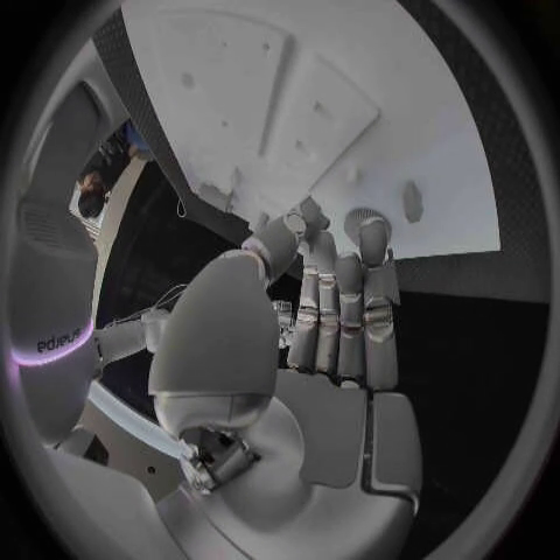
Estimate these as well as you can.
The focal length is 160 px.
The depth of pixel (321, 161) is 12 centimeters.
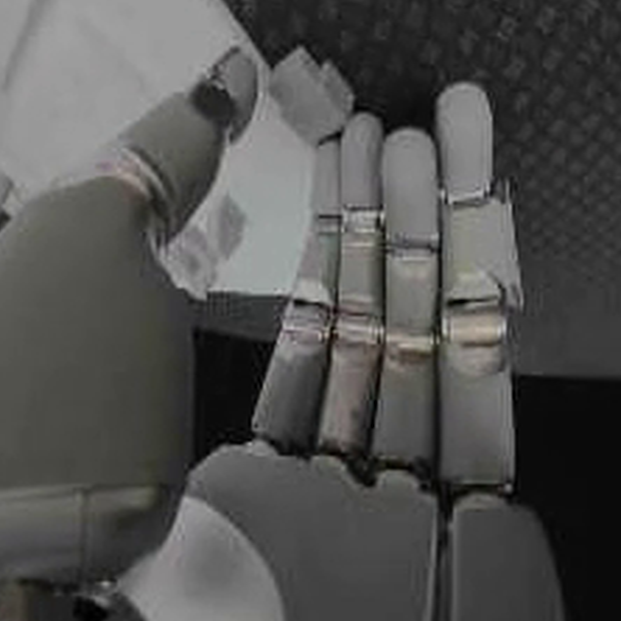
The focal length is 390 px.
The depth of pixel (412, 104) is 12 centimeters.
